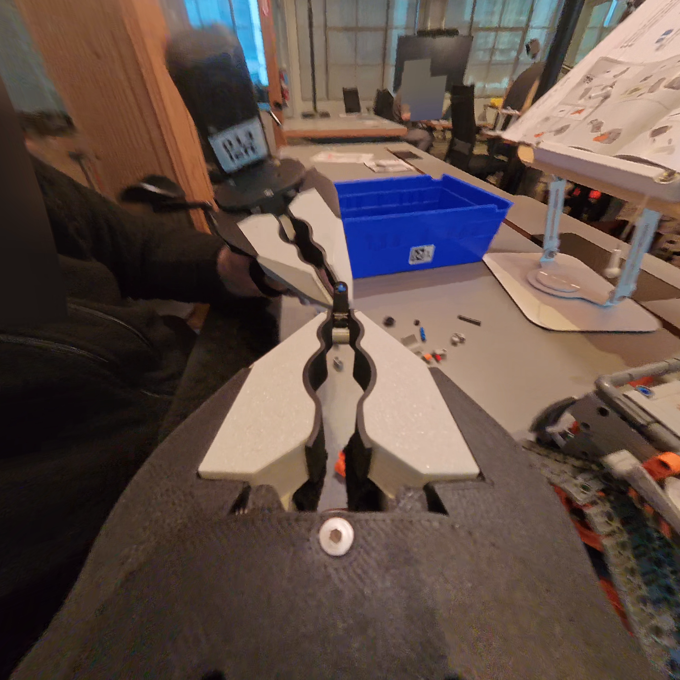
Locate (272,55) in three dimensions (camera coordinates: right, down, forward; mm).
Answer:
(-875, -3691, 3700)

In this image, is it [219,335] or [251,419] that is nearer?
[251,419]

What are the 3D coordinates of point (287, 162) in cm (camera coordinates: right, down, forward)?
(-4.2, -14.3, 23.0)

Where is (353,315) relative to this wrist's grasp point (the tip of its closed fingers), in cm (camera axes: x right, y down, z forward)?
(0.5, 0.4, -2.7)

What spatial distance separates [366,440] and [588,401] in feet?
0.553

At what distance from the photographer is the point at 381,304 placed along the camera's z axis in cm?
42.3

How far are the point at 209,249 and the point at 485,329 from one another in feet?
1.199

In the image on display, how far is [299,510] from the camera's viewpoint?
218 mm

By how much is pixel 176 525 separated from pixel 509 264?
0.579 meters

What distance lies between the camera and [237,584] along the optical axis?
4.4cm

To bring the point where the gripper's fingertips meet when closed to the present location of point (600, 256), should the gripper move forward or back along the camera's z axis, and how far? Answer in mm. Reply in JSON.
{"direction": "forward", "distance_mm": 375}

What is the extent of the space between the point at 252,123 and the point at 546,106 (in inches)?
19.95

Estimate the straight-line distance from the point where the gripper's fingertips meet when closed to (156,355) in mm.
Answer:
251

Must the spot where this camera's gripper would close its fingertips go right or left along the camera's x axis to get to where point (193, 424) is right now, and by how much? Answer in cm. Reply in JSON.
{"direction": "left", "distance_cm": 3.9}

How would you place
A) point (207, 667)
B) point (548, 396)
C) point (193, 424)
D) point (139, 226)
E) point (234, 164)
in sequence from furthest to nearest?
point (139, 226)
point (548, 396)
point (234, 164)
point (193, 424)
point (207, 667)

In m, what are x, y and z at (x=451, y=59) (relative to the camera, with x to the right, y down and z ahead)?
(1.876, -4.726, 4.804)

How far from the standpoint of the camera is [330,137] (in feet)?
5.900

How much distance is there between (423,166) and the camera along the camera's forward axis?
1.222 metres

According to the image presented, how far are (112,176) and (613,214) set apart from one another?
2.909m

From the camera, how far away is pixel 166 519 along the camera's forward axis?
0.055 meters

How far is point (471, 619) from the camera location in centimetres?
4.1

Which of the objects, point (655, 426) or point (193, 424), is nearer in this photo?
point (193, 424)

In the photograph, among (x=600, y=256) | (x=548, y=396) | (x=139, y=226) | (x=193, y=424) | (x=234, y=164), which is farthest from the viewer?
(x=600, y=256)

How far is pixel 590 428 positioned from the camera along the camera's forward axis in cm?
16.8

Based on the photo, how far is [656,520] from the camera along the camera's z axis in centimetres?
12.8

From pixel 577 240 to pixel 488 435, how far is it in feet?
2.344
